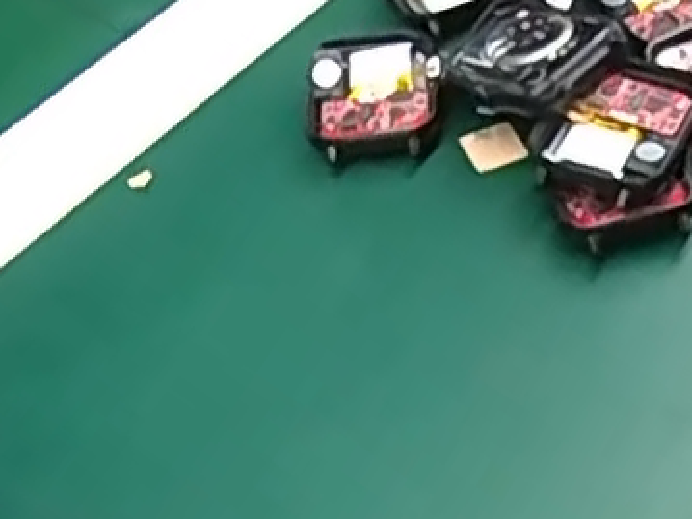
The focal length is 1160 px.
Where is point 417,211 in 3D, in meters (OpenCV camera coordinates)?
(0.019, -0.013, 0.307)

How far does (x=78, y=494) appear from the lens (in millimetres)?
274

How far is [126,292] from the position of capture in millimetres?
308

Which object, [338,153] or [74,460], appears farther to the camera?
[338,153]

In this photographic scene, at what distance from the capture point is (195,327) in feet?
0.975

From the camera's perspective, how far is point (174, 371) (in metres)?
0.290

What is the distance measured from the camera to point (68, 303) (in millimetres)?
307

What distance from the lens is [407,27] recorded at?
344 mm

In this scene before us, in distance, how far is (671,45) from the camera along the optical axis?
1.026 feet

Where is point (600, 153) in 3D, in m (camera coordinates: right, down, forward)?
(0.065, -0.027, 0.291)

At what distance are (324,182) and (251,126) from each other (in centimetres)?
3.3

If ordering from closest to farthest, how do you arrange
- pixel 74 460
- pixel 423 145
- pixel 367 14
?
pixel 74 460, pixel 423 145, pixel 367 14

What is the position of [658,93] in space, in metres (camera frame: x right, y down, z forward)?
(0.081, -0.043, 0.294)

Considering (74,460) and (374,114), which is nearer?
(74,460)

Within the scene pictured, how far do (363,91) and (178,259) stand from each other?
0.232 feet

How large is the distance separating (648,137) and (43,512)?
0.557ft

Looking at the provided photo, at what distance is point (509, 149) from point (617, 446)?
3.79 inches

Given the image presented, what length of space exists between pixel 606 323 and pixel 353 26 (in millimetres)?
127

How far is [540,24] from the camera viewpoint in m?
0.315

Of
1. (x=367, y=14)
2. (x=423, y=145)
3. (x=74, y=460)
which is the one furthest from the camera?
(x=367, y=14)

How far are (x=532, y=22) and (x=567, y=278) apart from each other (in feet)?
0.254

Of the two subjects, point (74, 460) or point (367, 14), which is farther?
point (367, 14)

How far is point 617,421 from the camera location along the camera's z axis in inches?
10.15
